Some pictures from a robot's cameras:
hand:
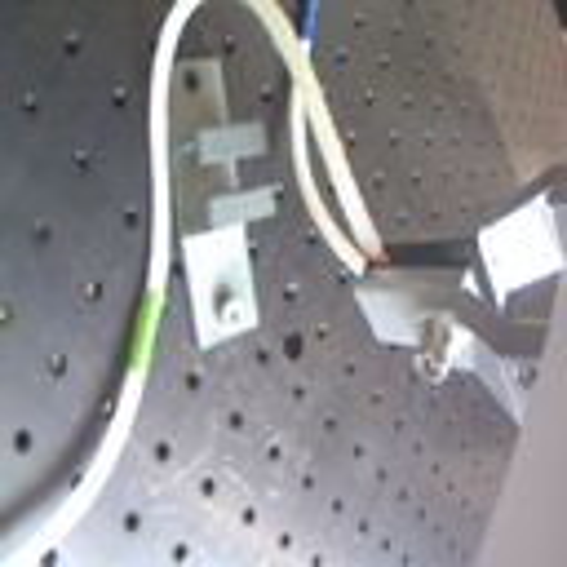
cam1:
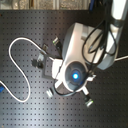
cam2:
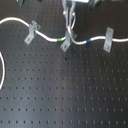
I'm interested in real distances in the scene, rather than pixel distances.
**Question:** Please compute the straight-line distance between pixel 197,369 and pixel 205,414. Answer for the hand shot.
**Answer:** 1.5 cm

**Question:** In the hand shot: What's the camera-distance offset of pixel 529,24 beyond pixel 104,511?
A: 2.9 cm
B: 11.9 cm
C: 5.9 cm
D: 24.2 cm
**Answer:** D

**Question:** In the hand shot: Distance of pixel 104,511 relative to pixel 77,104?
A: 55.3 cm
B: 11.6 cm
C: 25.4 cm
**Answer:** B

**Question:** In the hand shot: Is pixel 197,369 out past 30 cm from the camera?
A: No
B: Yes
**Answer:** A

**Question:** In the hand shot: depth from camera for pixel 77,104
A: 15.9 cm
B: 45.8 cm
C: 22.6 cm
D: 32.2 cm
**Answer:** A

